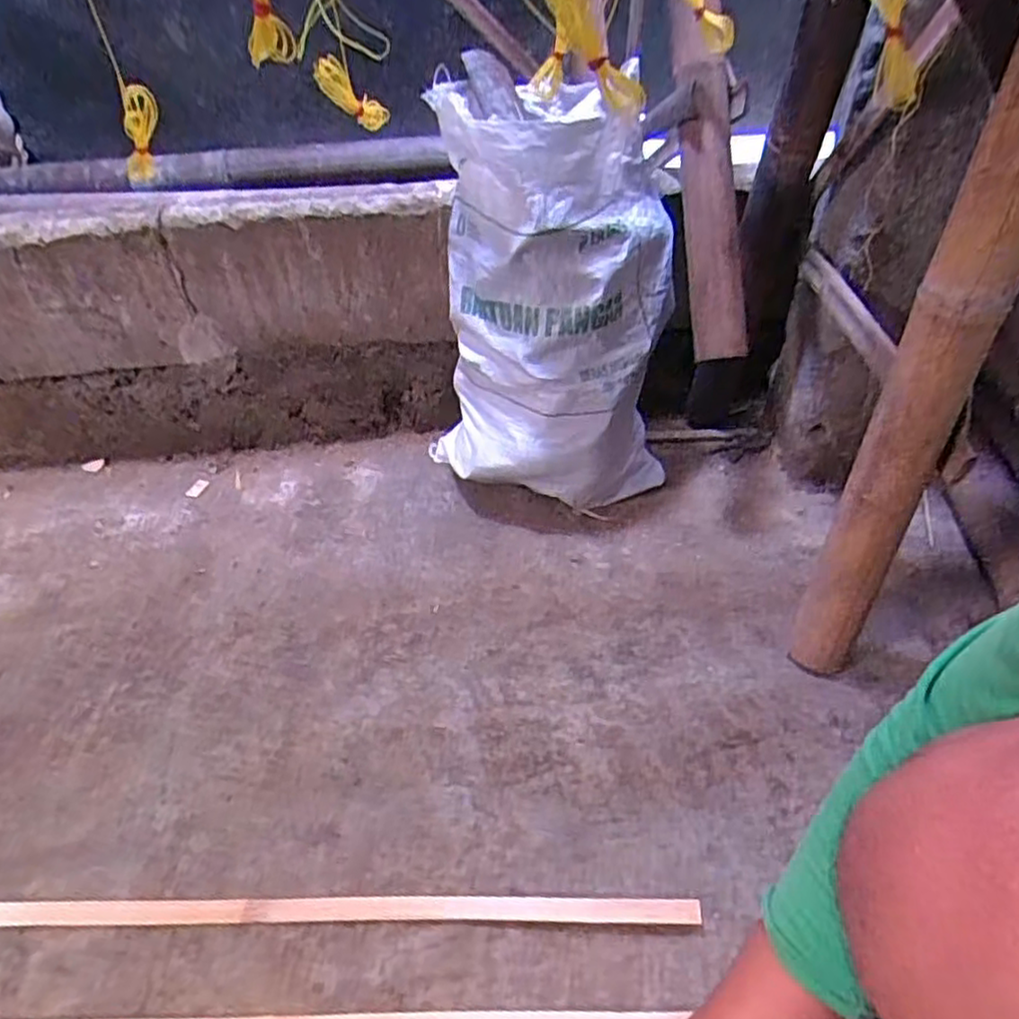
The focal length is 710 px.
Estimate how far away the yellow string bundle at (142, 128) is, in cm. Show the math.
Endpoints: (138, 83), (145, 185)
Physical size ≈ 8.7 cm
Size in the image = √((145 - 138)² + (185 - 83)²) = 102 px
Distance = focal length × physical size / size in the image = 710 × 8.7 / 102 = 60.6 cm
